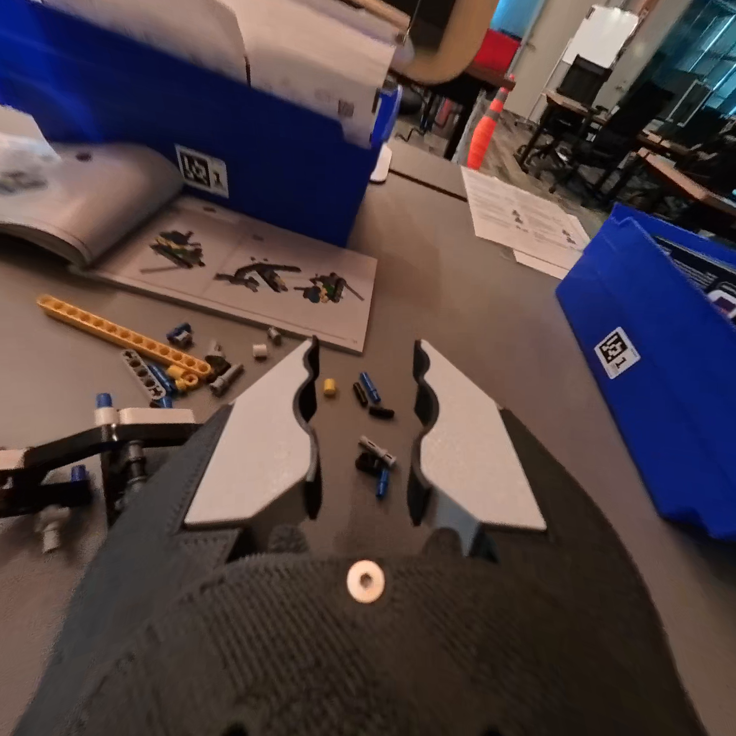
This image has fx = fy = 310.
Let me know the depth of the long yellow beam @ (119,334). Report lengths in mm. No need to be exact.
176 millimeters.
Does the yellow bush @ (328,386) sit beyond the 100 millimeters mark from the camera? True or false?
True.
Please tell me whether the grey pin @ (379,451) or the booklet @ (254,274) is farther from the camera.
The booklet.
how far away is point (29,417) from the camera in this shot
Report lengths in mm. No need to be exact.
145 millimeters.
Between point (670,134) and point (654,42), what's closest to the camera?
Point (670,134).
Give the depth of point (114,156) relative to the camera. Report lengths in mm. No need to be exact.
237 millimeters.
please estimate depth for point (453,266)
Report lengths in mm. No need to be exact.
350 millimeters.
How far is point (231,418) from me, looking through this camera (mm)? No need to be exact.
87 millimeters.
